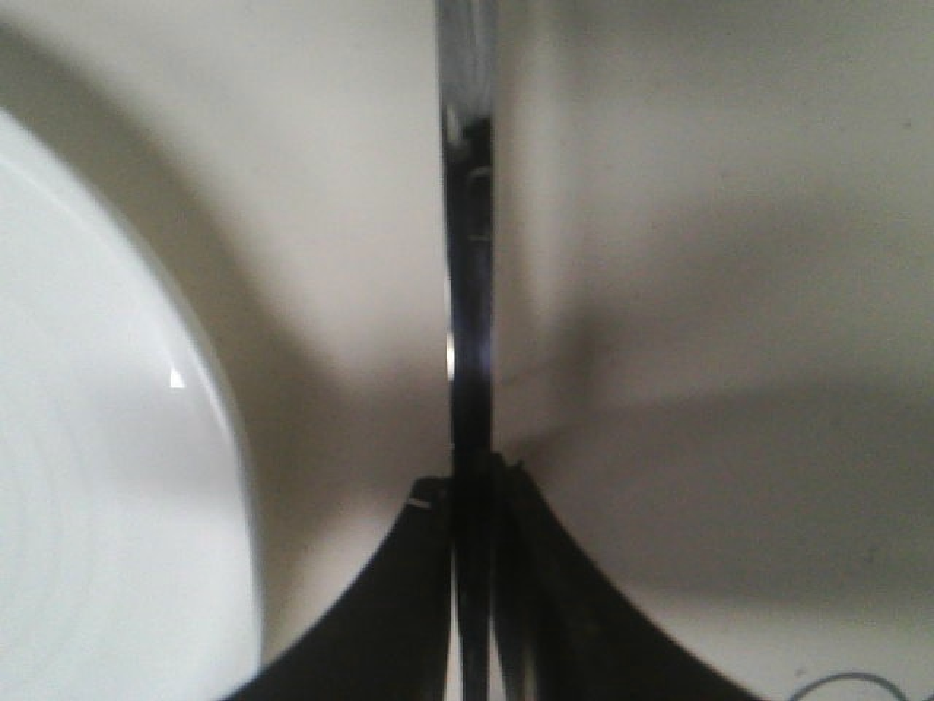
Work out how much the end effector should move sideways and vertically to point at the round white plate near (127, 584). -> Go 0.066 m left and 0.022 m down.
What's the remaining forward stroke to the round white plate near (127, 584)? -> 0.013 m or so.
